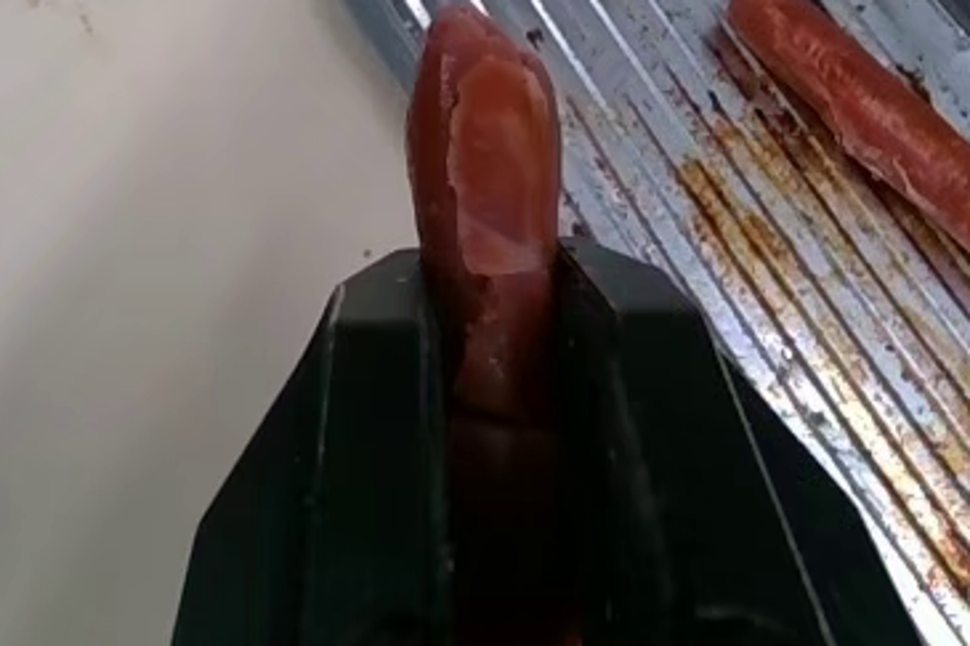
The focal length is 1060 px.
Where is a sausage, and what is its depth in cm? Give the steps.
Position in the image: (886, 123)
Opposite edges: (877, 176), (935, 113)
Apparent size = sqrt((935 - 877)**2 + (176 - 113)**2) = 86 px
Physical size ~ 1.7 cm
Distance = focal length * physical size / apparent size = 1060 * 1.7 / 86 = 21.0 cm
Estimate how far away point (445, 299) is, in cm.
8.5
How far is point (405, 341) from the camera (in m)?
0.075
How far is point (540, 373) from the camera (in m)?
0.084
